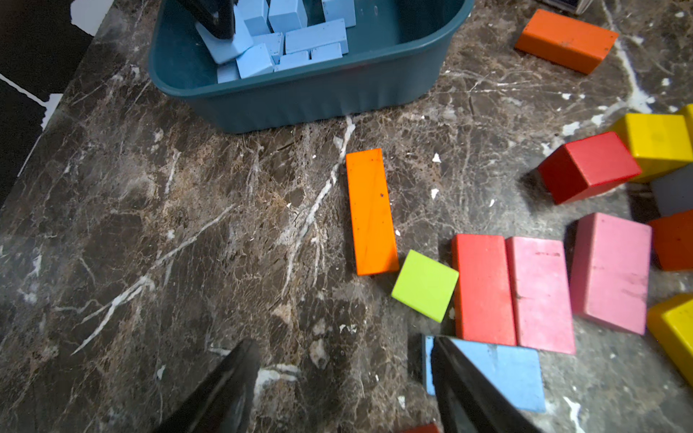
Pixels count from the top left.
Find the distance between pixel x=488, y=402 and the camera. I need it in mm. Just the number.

63

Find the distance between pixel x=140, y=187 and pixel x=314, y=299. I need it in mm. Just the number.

204

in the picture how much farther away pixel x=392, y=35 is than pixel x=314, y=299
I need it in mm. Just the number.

61

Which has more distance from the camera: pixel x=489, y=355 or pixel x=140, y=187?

pixel x=140, y=187

